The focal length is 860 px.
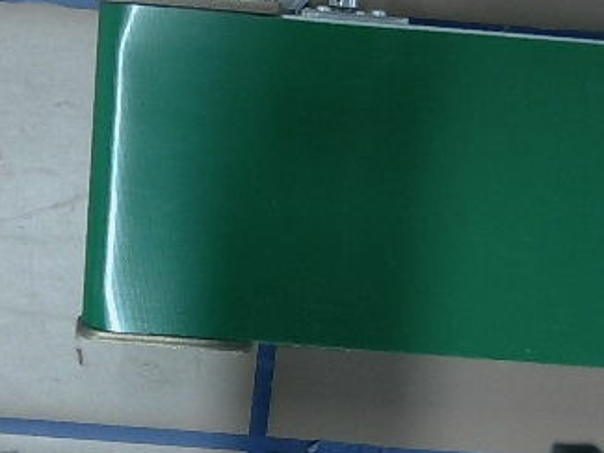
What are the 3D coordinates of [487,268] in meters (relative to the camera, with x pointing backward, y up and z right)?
(-0.409, -0.019, 0.084)

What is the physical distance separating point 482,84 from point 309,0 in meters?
0.095

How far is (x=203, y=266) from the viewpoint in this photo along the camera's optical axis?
393mm

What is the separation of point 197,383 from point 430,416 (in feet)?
0.435

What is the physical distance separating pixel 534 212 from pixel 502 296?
0.041 m

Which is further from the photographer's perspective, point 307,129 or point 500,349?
point 500,349

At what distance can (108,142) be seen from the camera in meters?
0.375

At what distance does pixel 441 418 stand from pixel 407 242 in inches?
5.87

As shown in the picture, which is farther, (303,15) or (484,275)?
(484,275)

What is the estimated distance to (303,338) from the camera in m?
0.406

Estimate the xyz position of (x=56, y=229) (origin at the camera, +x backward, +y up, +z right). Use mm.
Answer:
(-455, -2, -132)

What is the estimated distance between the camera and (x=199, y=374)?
0.486 m

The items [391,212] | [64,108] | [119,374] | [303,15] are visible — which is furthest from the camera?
[119,374]

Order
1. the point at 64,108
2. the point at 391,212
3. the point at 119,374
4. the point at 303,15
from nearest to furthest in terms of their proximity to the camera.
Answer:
the point at 303,15 < the point at 391,212 < the point at 64,108 < the point at 119,374

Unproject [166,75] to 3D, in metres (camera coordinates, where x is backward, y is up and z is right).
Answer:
(-0.369, 0.066, -0.059)

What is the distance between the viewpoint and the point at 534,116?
39.3 cm

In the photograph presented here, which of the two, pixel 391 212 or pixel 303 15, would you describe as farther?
pixel 391 212

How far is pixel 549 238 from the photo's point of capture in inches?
16.10

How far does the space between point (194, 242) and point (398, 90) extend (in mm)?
114

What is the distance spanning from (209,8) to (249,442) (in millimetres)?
255

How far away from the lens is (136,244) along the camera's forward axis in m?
0.387

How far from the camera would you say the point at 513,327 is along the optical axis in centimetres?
41.7

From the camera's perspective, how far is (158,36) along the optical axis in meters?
0.364
